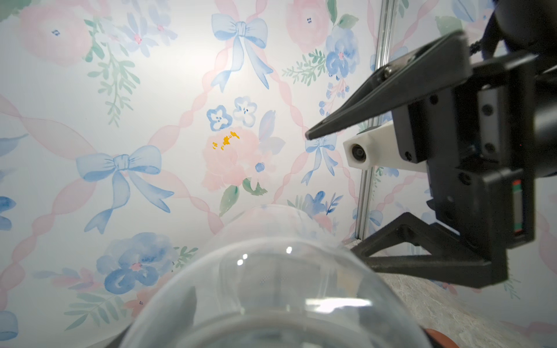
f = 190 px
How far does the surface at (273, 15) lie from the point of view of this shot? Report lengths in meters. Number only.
0.504
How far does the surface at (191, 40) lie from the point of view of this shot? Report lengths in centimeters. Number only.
42.9
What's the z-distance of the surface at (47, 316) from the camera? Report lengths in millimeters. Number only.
395
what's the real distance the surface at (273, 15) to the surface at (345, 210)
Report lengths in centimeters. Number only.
66.3
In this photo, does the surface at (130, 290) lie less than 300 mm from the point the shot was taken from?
no
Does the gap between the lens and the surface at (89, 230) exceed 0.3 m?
yes
